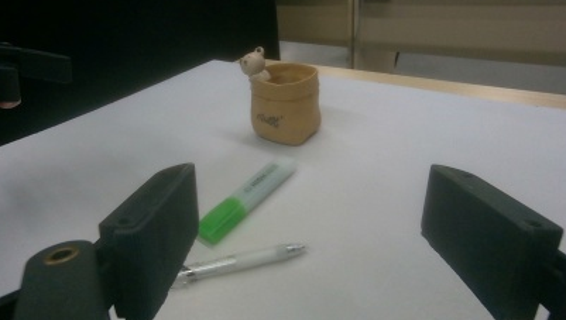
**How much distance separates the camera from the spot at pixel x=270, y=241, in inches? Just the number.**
9.8

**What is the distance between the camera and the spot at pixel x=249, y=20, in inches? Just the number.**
54.9

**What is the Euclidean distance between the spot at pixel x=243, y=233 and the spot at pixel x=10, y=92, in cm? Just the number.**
19.7

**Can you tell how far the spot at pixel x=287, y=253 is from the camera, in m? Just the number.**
0.228

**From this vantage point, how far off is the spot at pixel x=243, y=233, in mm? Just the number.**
258

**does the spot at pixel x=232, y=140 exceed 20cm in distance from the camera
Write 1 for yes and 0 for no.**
1

